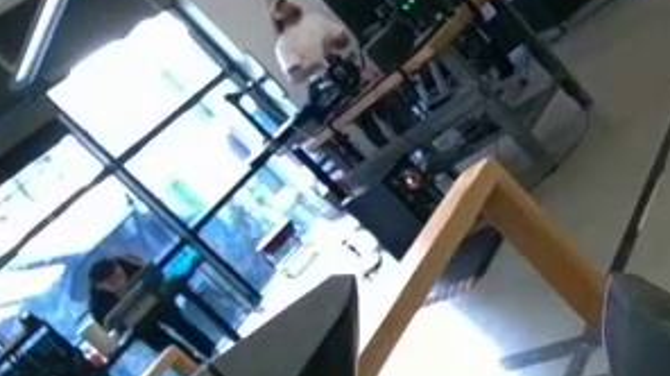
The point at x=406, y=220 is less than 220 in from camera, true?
yes

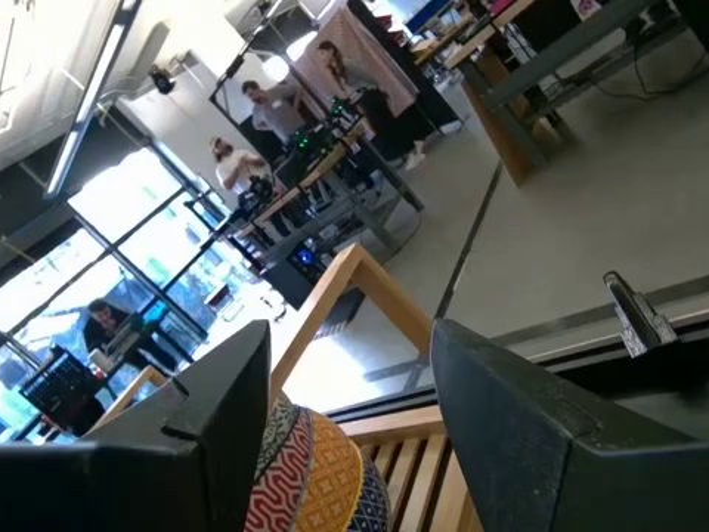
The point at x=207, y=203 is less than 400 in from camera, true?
yes

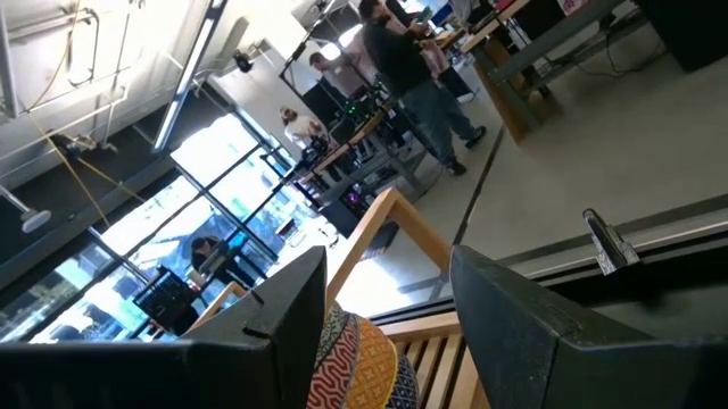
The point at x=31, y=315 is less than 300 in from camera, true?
yes

